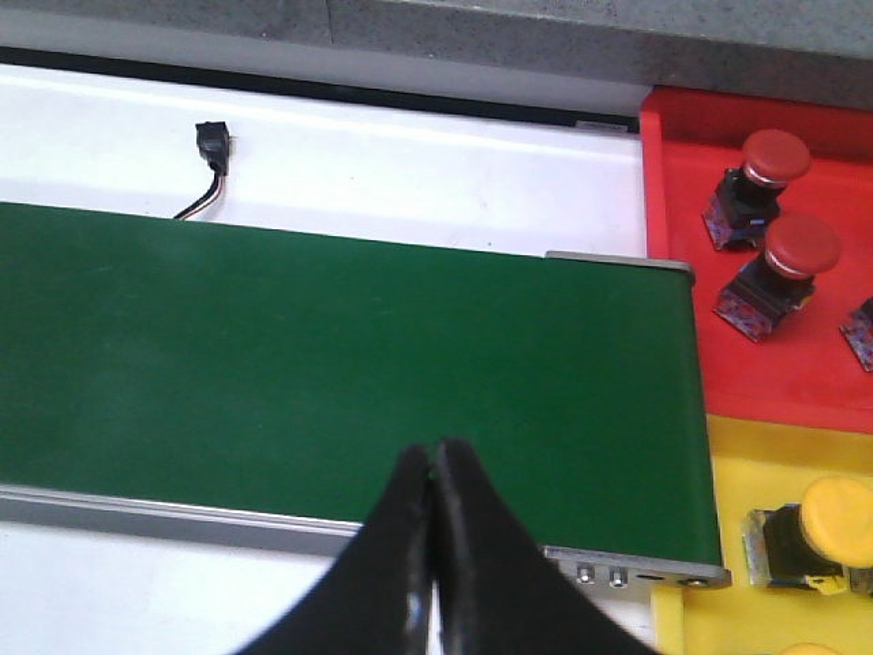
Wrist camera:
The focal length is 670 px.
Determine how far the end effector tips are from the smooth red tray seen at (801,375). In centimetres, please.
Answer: 35.4 centimetres away.
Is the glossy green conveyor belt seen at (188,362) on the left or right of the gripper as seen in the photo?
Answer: Pretty sure it's left.
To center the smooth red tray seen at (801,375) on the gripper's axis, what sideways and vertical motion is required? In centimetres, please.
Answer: The sideways and vertical offset from the gripper's axis to the smooth red tray seen at (801,375) is 21.2 centimetres to the right and 10.4 centimetres down.
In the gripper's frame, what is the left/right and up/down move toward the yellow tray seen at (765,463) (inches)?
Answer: The in-plane displacement from the gripper axis to the yellow tray seen at (765,463) amounts to 7.0 inches to the right and 5.3 inches down.
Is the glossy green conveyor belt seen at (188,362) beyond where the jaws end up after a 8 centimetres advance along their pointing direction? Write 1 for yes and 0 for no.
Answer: 1
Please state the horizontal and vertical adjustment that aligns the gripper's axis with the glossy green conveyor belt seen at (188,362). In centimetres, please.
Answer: Move 11.9 centimetres to the left and 6.3 centimetres down.
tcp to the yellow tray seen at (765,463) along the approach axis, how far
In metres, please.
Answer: 0.219 metres ahead.
